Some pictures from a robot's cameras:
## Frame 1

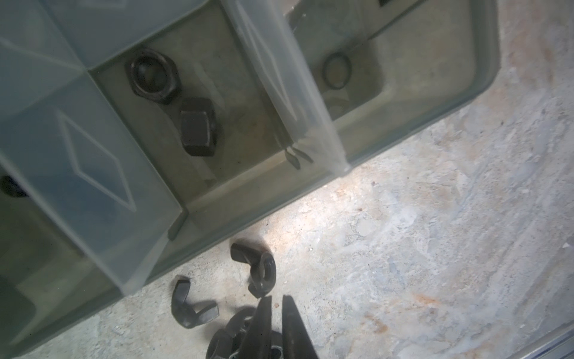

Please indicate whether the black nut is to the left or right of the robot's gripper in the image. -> Left
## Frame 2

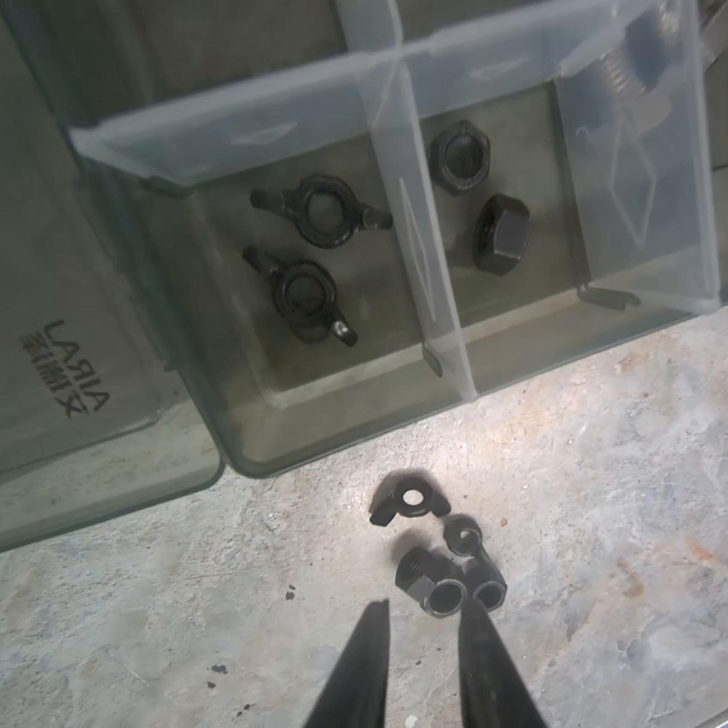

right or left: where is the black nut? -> Right
